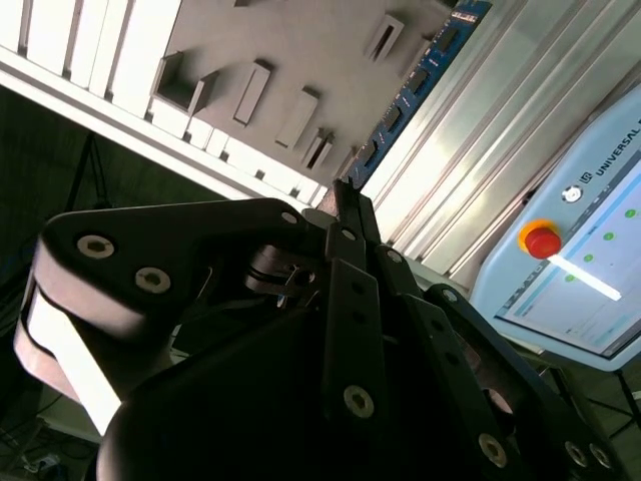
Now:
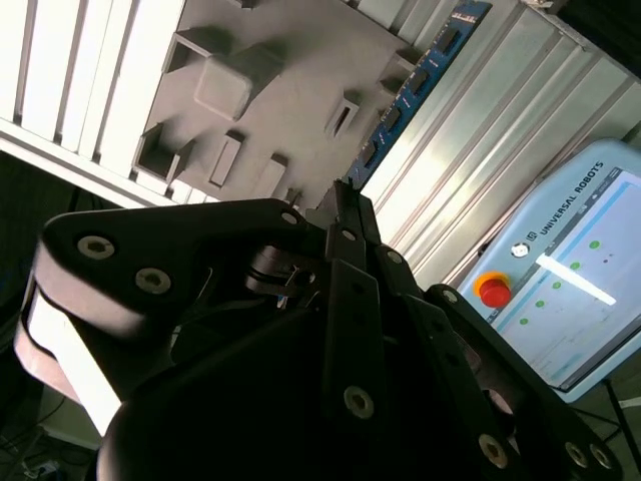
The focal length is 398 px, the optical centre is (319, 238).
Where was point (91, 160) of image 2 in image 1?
[103, 99]
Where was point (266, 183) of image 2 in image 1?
[296, 121]
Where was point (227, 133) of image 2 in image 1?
[256, 61]
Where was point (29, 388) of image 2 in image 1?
[28, 381]
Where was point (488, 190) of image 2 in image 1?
[536, 130]
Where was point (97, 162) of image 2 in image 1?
[110, 101]
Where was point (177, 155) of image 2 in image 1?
[200, 82]
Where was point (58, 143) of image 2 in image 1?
[67, 79]
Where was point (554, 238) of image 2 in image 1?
[610, 181]
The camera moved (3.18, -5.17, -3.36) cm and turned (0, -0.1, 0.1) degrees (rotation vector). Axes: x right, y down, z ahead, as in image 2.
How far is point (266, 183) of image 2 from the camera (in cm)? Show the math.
Same point in image 1: (296, 121)
Lens distortion: small
Corrected for the turn = (296, 121) rotated by (0, 0.1, -0.1) degrees = (296, 121)
Disparity in y = 121 - 183 = -62 px
Pixels from centre = 121 - 238 = -117 px
Depth = (focal length * move down - pixels from centre * move ahead) / disparity = (398 * (-5.17) - (-117) * (-3.36)) / (-62) = (-2057.66 - 393.12) / (-62) = -2450.78 / (-62) = 39.5 cm
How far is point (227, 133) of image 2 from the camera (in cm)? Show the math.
Same point in image 1: (256, 61)
Lens distortion: small
Corrected for the turn = (256, 61) rotated by (0, 0.1, -0.1) degrees = (256, 61)
Disparity in y = 61 - 133 = -72 px
Pixels from centre = 61 - 238 = -177 px
Depth = (focal length * move down - pixels from centre * move ahead) / disparity = (398 * (-5.17) - (-177) * (-3.36)) / (-72) = (-2057.66 - 594.72) / (-72) = -2652.38 / (-72) = 36.8 cm
